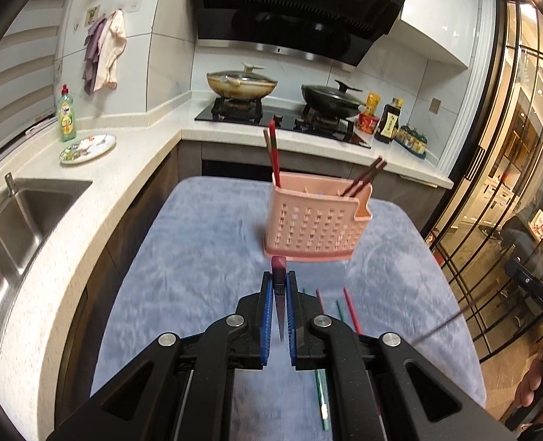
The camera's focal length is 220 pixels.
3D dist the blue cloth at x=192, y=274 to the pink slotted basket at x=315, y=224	9 inches
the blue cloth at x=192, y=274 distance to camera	14 inches
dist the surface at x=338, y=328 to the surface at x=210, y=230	16 inches
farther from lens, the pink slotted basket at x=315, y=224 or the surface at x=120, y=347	the pink slotted basket at x=315, y=224
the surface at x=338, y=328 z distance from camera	3 inches
